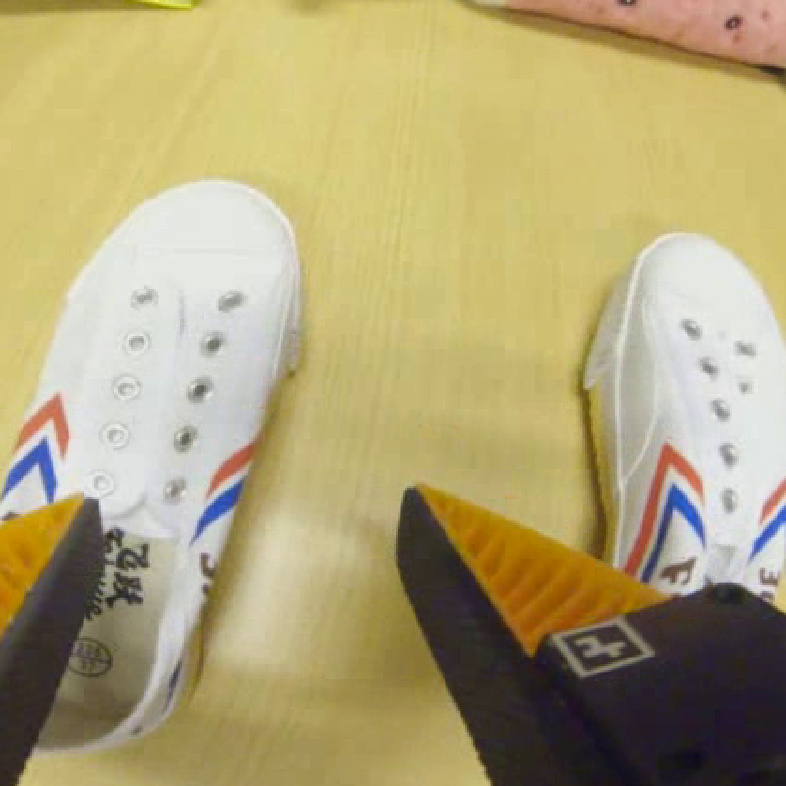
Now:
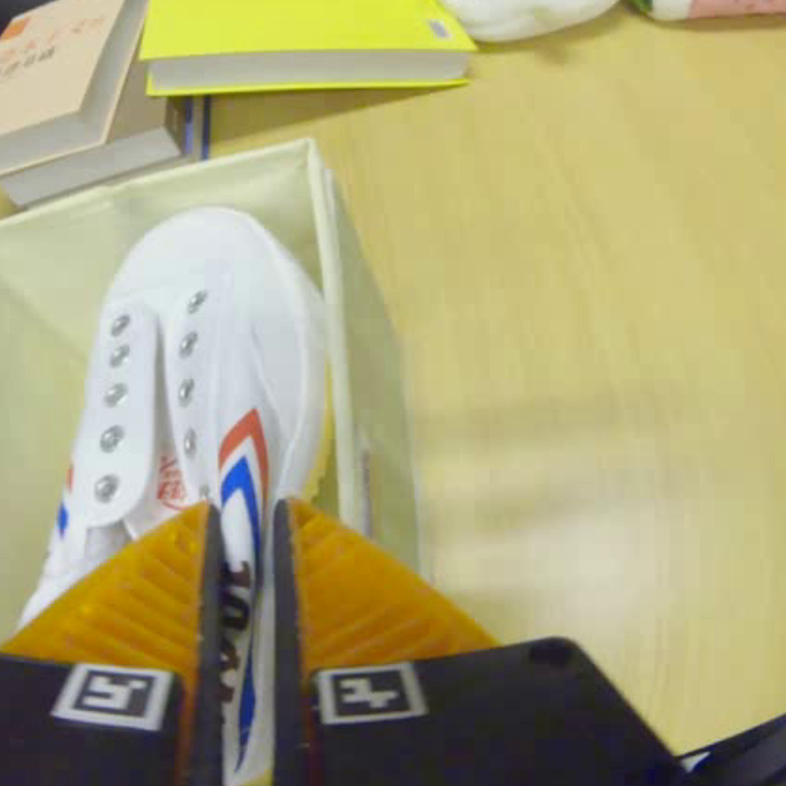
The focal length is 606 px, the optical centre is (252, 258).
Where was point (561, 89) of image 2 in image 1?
[273, 33]
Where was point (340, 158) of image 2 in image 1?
[21, 56]
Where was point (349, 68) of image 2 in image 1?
out of view
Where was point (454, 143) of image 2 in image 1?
[118, 61]
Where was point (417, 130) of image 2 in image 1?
[101, 43]
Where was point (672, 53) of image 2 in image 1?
[460, 37]
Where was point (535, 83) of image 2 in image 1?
[255, 23]
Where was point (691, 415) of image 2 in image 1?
hidden
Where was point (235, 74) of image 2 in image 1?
out of view
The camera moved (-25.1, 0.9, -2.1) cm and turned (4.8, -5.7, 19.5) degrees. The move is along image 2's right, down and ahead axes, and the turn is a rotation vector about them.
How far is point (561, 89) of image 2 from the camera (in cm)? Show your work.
In image 1: (273, 33)
Lens distortion: too large to triangulate
Depth ≈ 43.0 cm
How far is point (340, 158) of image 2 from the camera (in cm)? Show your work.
In image 1: (21, 56)
Lens distortion: too large to triangulate
Depth ≈ 47.1 cm
